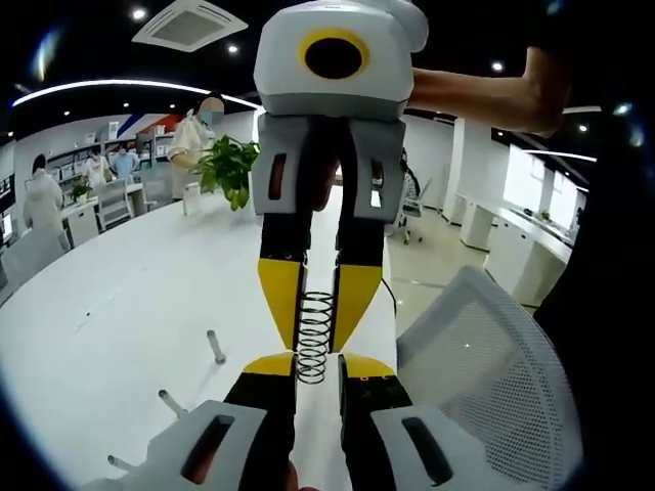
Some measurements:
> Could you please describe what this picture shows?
Two grey, black and yellow grippers hold a coiled spring above a white table in a bright office, with several people in the background.
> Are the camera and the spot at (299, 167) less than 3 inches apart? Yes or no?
no
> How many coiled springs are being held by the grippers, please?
Just one.
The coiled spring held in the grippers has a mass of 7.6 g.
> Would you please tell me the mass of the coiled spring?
The coiled spring has a mass of 7.6 g.
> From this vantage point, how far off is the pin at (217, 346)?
approximately 9.5 inches
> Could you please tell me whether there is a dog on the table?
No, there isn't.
